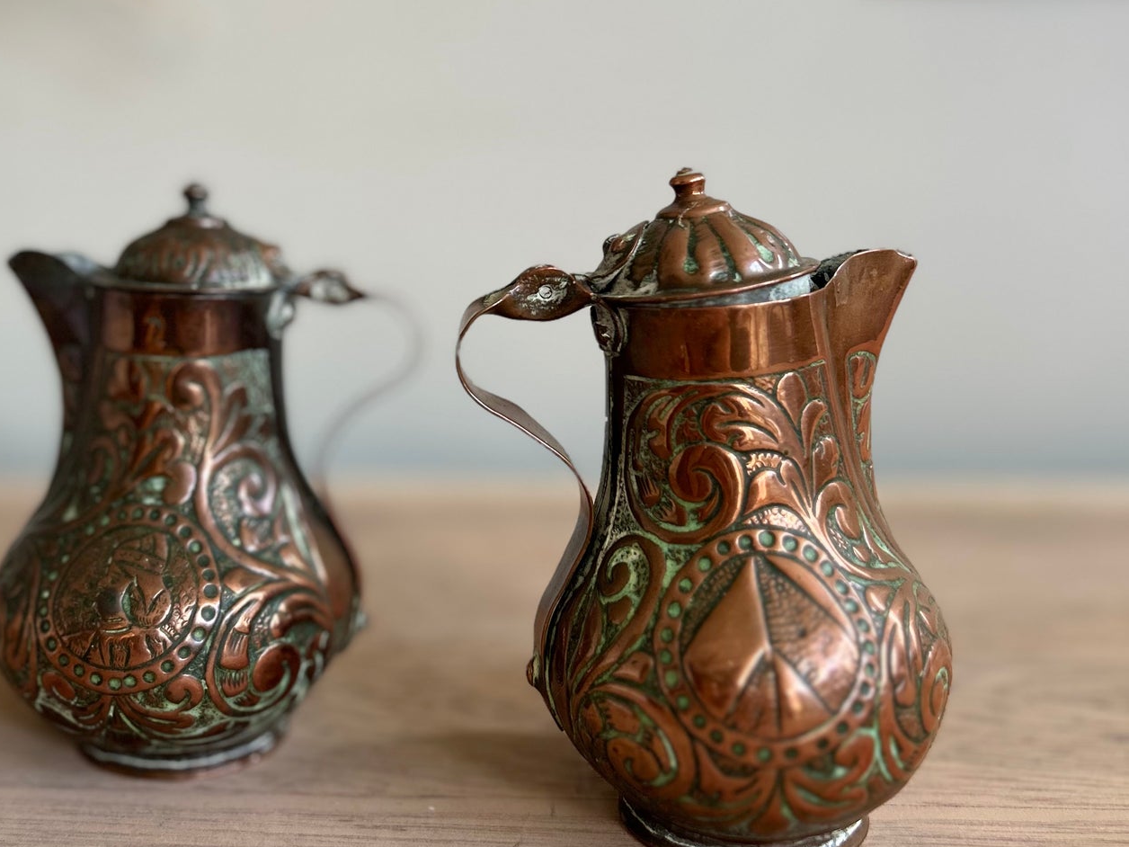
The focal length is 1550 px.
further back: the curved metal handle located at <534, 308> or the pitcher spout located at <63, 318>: The pitcher spout.
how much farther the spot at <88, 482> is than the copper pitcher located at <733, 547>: 4 cm.
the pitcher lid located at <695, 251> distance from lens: 25 cm.
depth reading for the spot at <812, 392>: 25 cm.
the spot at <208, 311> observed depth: 28 cm.
